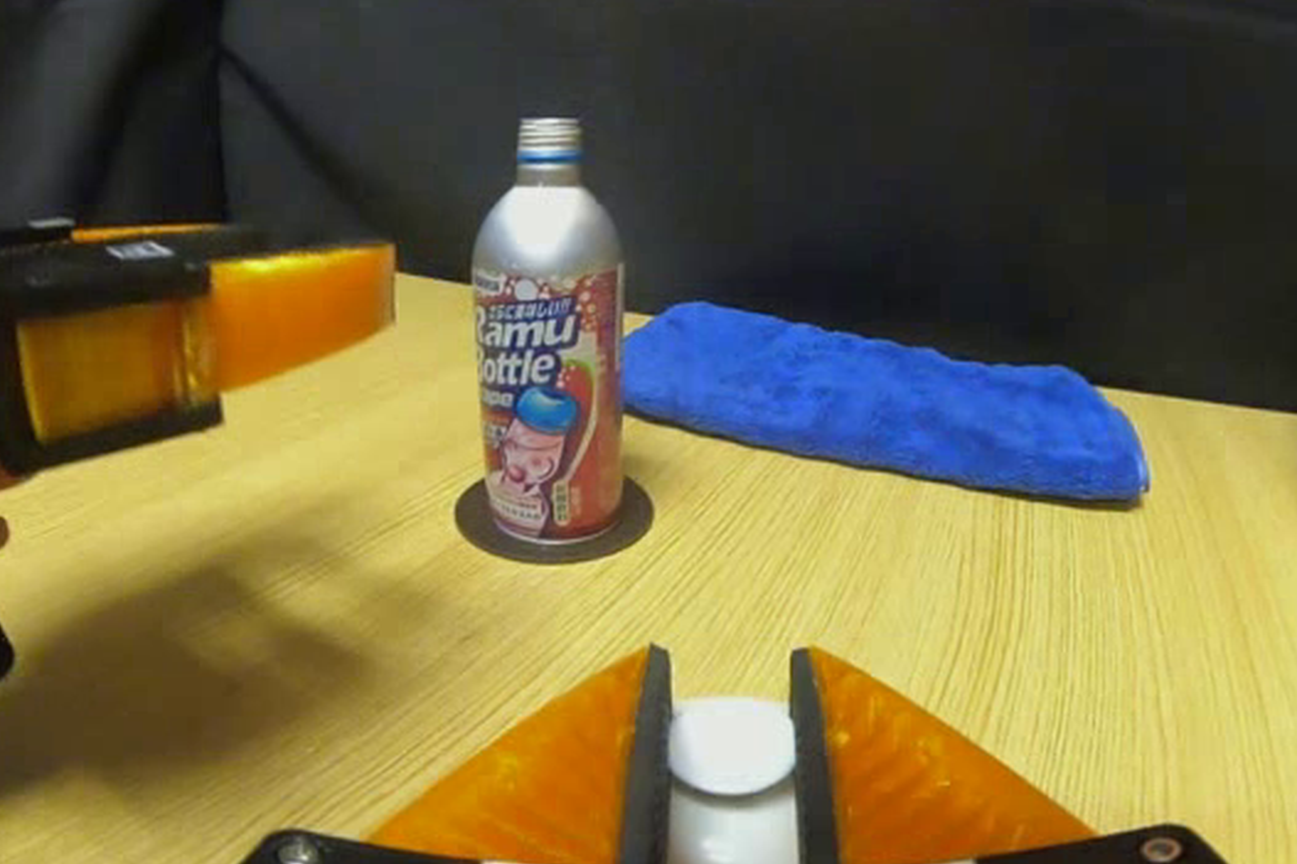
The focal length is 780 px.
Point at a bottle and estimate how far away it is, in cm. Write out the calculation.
Position in the image: (550, 340)
Opposite edges: (476, 334), (621, 332)
Size in the image = √((621 - 476)² + (334 - 332)²) = 145 px
Physical size ≈ 5.9 cm
Depth = focal length · physical size / size in the image = 780 · 5.9 / 145 = 31.7 cm
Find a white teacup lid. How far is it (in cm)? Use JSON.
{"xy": [732, 857], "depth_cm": 9.3}
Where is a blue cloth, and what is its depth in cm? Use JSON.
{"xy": [887, 402], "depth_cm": 47.1}
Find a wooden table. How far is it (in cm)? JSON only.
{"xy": [1157, 697], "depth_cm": 22.7}
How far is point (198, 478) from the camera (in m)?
0.367
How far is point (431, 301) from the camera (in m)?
0.735
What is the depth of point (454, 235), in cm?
75.8
